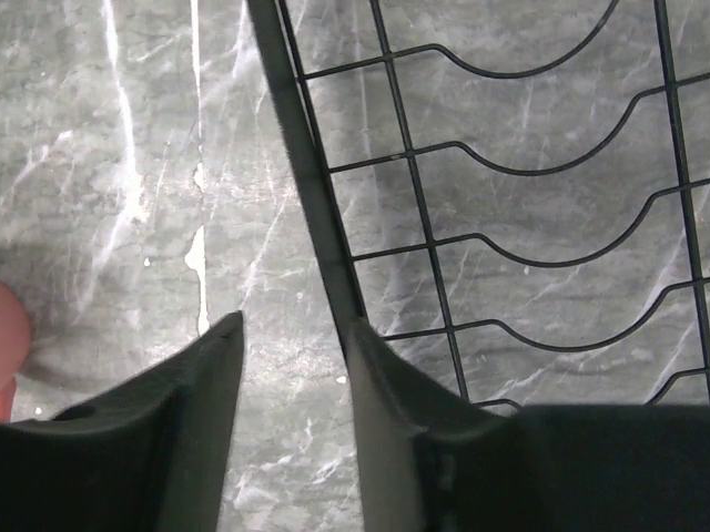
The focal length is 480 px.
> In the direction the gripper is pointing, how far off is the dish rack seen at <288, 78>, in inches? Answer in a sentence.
The dish rack seen at <288, 78> lies ahead of the gripper tips, along the gripper axis, by 4.3 in.
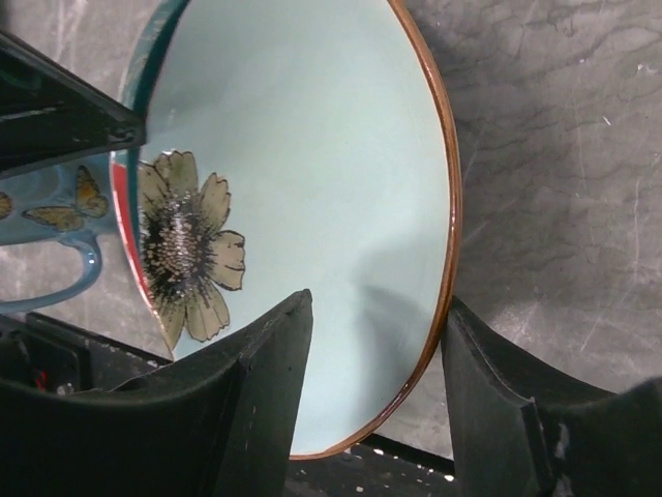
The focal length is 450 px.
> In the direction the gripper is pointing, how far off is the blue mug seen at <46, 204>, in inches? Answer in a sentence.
The blue mug seen at <46, 204> lies ahead of the gripper tips, along the gripper axis, by 4.4 in.
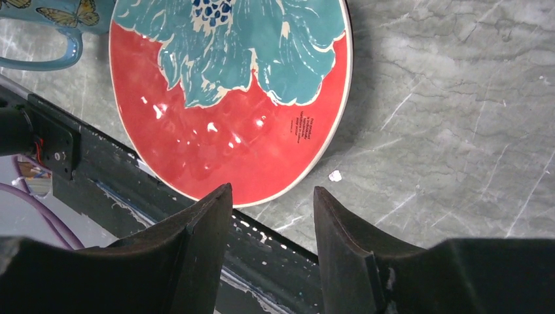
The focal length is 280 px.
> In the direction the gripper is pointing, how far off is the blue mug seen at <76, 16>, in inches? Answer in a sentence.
The blue mug seen at <76, 16> lies ahead of the gripper tips, along the gripper axis, by 6.6 in.
